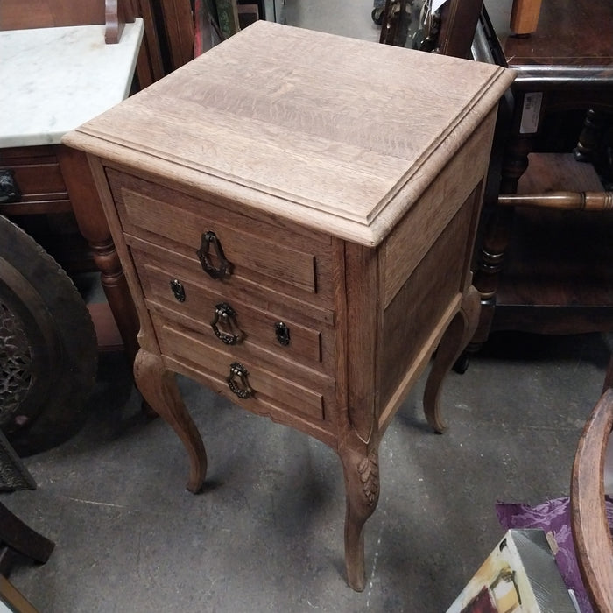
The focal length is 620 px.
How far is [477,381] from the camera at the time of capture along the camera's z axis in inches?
56.8

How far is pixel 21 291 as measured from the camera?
1080 mm

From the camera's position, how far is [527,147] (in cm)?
106

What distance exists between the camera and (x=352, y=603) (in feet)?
3.55

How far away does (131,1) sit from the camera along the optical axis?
1.22 metres

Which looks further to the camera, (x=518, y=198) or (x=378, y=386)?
(x=518, y=198)

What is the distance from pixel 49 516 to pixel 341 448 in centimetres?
73

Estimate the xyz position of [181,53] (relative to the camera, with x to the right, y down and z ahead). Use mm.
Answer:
(-274, -554, 1349)

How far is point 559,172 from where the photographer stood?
1.45 meters

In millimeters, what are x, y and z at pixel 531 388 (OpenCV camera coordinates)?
(520, 190, 1425)

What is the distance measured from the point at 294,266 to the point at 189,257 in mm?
164

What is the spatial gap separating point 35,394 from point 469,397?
3.05 feet

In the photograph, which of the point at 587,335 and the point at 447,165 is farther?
the point at 587,335

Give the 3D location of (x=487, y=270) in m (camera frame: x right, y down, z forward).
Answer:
(0.36, -0.07, 1.24)

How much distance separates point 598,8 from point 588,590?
3.49 ft

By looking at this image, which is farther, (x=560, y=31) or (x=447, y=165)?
(x=560, y=31)

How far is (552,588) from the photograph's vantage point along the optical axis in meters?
0.56

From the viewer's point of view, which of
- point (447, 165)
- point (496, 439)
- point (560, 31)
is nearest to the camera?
point (447, 165)

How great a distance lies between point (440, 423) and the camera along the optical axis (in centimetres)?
132

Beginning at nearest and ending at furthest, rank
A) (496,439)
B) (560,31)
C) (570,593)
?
(570,593), (560,31), (496,439)

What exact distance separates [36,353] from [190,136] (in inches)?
25.6

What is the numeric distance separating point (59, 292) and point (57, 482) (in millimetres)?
438

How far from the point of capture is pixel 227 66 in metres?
0.86
